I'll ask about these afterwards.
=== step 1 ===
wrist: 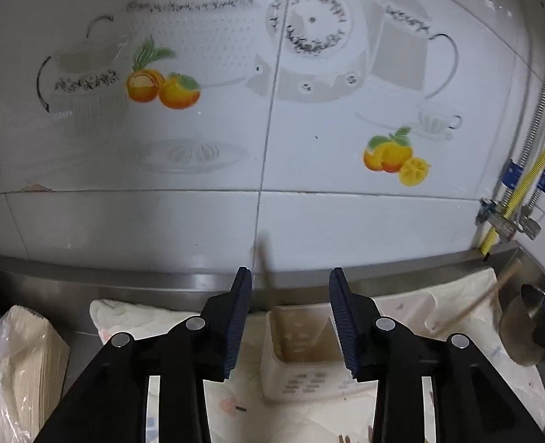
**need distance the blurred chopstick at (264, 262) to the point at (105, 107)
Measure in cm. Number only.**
23.8

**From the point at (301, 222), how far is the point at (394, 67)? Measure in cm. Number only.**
18.9

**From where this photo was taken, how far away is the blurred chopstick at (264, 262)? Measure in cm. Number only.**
30.3

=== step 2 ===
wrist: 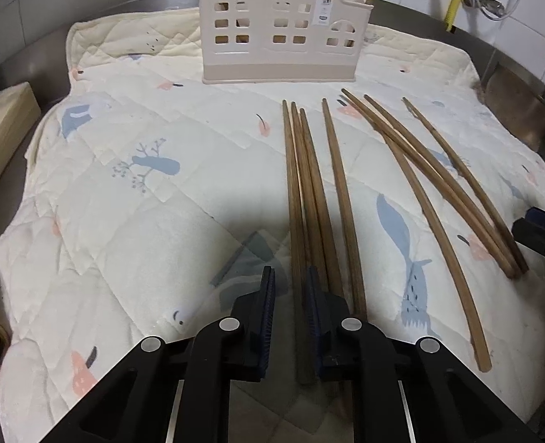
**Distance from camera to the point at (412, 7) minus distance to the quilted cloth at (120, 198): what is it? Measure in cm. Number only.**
13.1

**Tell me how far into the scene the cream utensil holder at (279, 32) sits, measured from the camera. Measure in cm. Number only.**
21.6

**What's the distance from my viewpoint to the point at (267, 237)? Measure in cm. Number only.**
15.0

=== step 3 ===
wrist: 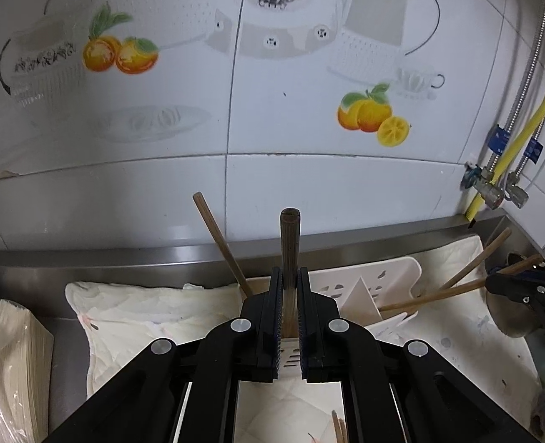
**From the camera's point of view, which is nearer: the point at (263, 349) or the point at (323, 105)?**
point at (263, 349)

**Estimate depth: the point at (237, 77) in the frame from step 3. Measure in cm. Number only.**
17.9

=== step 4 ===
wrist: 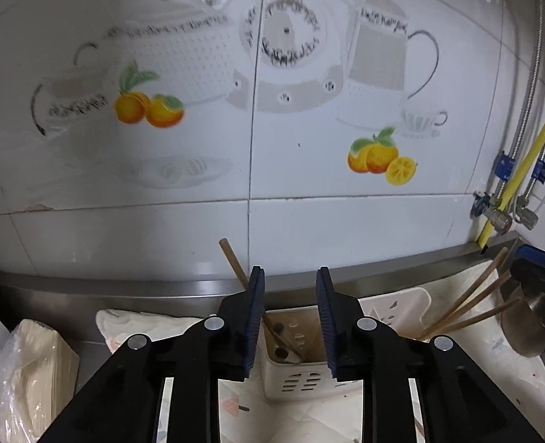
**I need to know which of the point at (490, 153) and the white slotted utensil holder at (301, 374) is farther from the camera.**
point at (490, 153)

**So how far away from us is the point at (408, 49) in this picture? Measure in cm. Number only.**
18.9

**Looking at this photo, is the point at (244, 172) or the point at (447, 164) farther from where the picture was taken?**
point at (447, 164)

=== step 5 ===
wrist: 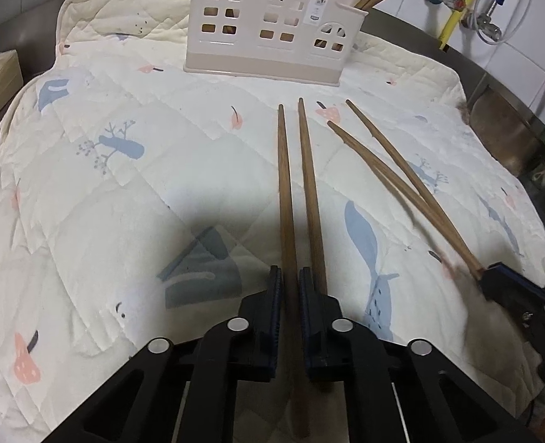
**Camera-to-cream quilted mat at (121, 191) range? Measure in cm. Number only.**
13.8

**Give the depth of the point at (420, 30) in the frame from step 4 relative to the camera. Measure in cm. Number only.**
17.7

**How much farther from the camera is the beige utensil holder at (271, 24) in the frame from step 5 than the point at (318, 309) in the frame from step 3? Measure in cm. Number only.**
11.5

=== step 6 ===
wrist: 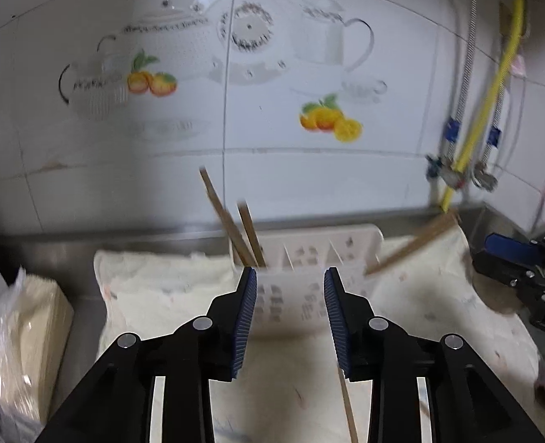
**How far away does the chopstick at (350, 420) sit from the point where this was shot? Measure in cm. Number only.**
22.9

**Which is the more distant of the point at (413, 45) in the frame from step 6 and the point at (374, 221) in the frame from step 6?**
point at (374, 221) in the frame from step 6

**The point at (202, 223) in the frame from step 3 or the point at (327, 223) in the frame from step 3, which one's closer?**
point at (202, 223) in the frame from step 3

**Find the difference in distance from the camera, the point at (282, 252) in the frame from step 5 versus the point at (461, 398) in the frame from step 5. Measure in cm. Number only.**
9.4

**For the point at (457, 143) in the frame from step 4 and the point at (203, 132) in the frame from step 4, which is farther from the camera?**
point at (457, 143) in the frame from step 4

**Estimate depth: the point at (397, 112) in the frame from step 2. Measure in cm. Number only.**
24.5

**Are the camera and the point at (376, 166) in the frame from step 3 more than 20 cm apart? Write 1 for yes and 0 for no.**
1

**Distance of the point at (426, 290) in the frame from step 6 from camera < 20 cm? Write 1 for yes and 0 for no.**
0

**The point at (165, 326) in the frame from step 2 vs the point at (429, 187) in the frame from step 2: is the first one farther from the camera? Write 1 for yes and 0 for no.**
0

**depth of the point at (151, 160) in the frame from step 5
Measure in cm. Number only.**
15.6

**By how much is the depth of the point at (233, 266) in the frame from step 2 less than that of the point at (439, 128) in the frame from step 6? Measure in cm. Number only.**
23.8

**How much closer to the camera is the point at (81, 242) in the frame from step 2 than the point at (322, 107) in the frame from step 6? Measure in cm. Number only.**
18.3

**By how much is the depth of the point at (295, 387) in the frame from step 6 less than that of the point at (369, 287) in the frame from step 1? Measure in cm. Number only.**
5.6

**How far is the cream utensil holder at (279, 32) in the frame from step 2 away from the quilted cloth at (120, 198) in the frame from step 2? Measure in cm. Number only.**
22.2

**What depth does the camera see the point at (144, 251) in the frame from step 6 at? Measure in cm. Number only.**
33.7

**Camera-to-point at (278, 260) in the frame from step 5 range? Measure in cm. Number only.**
13.4

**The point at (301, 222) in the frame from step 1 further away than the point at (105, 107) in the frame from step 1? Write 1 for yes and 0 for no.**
1

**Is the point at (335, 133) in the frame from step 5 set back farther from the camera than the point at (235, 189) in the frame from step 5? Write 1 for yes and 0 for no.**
1

